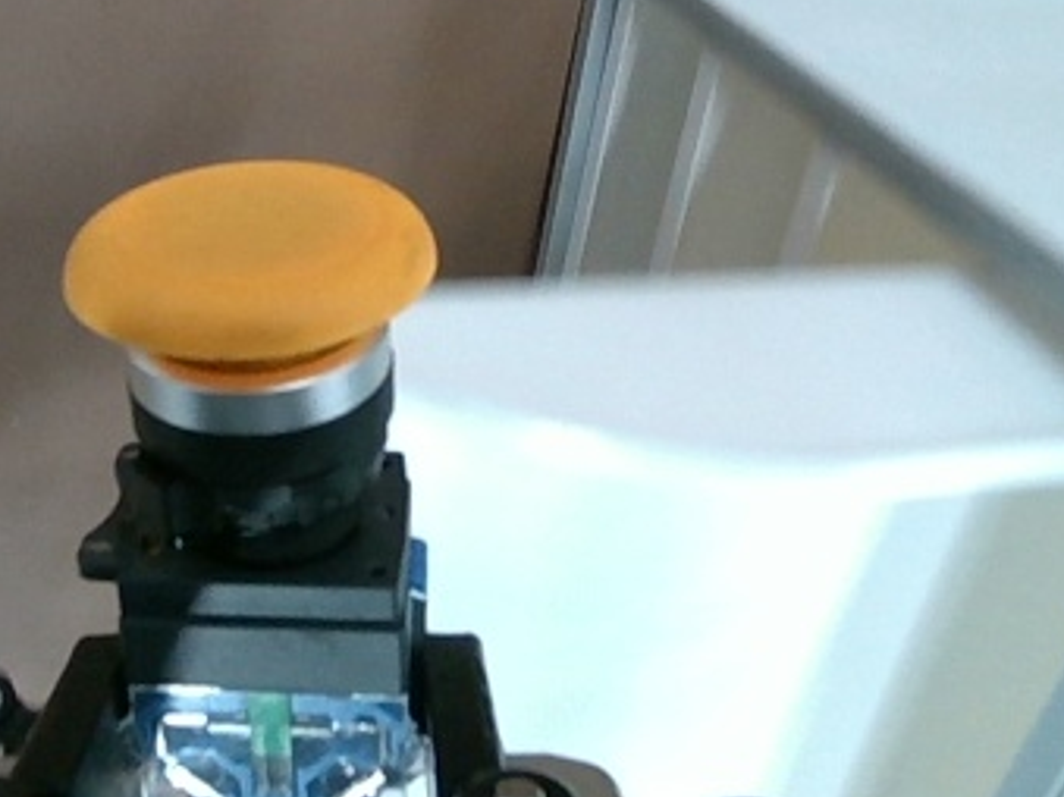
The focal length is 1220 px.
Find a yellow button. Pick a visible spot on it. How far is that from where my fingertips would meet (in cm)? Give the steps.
Where the fingertips would meet: at (275, 698), depth ≈ 16.4 cm
Yellow button: at (233, 265), depth ≈ 12.7 cm
Ahead = object depth - fingertip depth = 12.7 - 16.4 = -3.7 cm
Right of the fingertips ≈ -0.2 cm
Down from the fingertips ≈ -5.9 cm
Distance = √(ahead² + right² + down²) = √((-3.7)² + (-0.2)² + (-5.9)²) = 7.0 cm
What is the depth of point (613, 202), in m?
0.452
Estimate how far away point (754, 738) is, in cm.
33.2
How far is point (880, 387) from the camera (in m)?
0.201
